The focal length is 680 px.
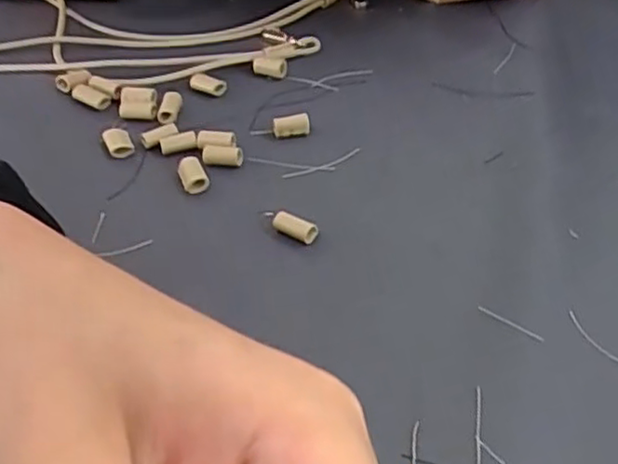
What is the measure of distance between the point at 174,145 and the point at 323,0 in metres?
0.20

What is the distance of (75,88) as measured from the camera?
413mm

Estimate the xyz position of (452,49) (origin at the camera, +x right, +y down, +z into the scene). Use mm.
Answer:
(94, -119, 443)

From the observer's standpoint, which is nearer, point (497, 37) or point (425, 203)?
point (425, 203)

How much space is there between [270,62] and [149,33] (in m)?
0.10

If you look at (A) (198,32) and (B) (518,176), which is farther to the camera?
(A) (198,32)

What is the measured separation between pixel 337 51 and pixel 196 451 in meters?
0.40

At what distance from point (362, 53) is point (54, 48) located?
0.693 ft

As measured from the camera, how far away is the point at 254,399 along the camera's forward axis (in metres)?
0.10

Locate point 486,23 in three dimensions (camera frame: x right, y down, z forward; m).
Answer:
(0.119, -0.139, 0.454)

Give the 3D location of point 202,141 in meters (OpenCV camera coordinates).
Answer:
(-0.060, -0.051, 0.382)

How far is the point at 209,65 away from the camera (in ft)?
1.45

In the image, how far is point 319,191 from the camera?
14.91 inches

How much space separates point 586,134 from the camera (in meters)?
0.37

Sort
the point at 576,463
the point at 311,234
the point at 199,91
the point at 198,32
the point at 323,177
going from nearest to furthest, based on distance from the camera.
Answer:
the point at 576,463, the point at 311,234, the point at 323,177, the point at 199,91, the point at 198,32

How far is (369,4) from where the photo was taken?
51.5 cm

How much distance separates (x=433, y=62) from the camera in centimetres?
43.4

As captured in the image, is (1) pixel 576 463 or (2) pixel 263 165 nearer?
(1) pixel 576 463

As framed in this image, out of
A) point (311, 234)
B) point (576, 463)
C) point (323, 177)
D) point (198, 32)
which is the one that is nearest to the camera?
point (576, 463)

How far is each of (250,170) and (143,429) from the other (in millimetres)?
283

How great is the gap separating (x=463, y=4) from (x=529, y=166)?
18.4 cm

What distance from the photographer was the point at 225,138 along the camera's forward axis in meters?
0.38

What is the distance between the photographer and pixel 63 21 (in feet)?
1.73
